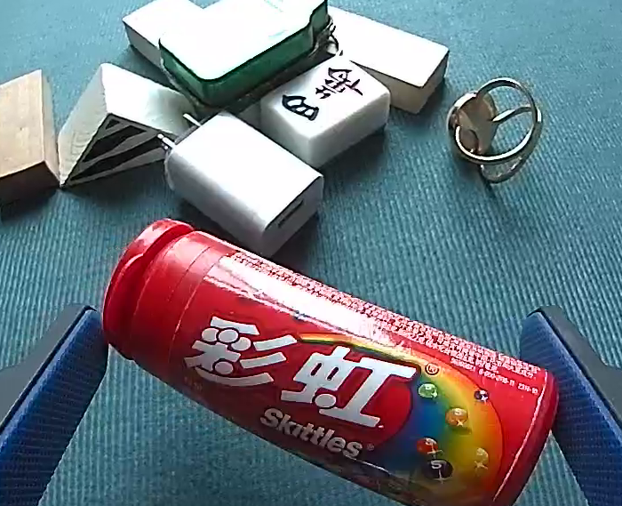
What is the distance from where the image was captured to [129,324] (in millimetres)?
110

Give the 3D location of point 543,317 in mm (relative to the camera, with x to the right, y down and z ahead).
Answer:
(49, 15, 110)

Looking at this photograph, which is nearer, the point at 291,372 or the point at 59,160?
the point at 291,372

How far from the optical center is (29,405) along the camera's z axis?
0.082 metres

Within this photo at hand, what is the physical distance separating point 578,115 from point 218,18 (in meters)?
0.153

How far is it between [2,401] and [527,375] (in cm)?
9.3

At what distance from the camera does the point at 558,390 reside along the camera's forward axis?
3.86 inches

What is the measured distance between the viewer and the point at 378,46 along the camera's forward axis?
8.24 inches

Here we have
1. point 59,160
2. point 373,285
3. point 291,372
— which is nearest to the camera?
point 291,372

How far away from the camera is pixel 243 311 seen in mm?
104

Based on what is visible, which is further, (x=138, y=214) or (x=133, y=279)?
(x=138, y=214)

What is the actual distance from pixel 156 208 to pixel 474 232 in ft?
0.359

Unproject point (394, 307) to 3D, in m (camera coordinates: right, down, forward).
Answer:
(0.025, 0.017, 0.166)

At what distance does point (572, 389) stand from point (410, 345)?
1.28 inches

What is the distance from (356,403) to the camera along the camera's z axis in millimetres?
96

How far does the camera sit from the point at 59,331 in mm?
102

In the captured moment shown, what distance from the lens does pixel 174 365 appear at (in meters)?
0.108

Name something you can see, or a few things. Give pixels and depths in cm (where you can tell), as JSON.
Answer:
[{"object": "white charger", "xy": [244, 181], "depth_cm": 16.7}, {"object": "ring puzzle", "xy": [493, 126]}, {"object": "striped wedge", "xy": [115, 126], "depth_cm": 17.8}, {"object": "candy tube", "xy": [329, 366], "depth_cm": 9.8}, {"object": "mahjong tile", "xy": [326, 104], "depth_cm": 18.5}, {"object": "green tin", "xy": [246, 39], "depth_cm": 18.3}]
